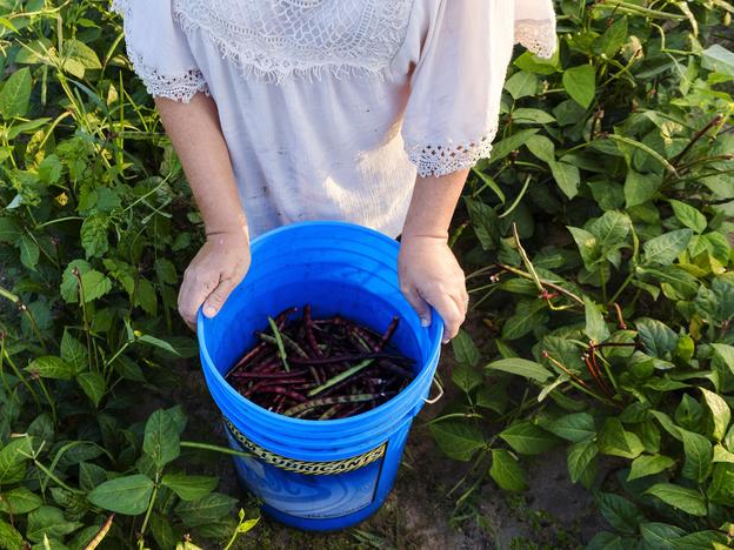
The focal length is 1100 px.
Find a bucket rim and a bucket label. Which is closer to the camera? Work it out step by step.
Bucket rim: at (328, 422), depth ≈ 127.1 cm
Bucket label: at (308, 480), depth ≈ 148.4 cm
Compare the depths: 127.1 < 148.4
Closer: bucket rim
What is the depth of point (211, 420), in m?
1.777
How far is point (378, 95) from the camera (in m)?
1.342
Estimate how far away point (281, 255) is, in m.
1.529
